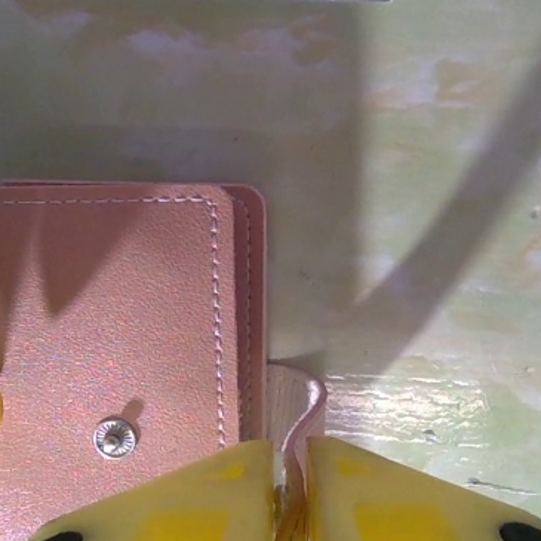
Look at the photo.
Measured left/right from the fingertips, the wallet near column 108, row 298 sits 35 mm to the left.
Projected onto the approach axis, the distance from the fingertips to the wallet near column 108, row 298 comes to 28 mm.
